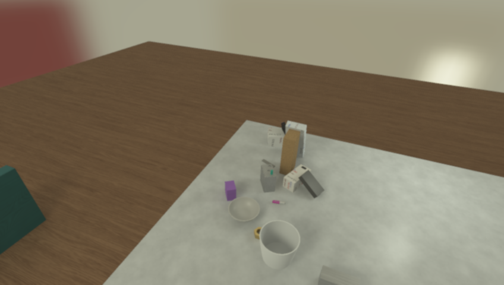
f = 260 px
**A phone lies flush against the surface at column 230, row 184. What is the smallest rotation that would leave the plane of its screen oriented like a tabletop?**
about 0 degrees

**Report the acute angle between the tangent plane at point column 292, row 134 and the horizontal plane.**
about 0 degrees

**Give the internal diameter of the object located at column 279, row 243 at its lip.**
about 10.5 centimeters

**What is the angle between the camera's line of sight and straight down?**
about 56 degrees

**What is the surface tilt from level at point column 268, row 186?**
about 90 degrees

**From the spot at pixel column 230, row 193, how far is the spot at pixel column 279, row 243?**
about 23.3 centimeters

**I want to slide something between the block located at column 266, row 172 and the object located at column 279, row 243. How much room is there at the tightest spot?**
about 19.7 centimeters

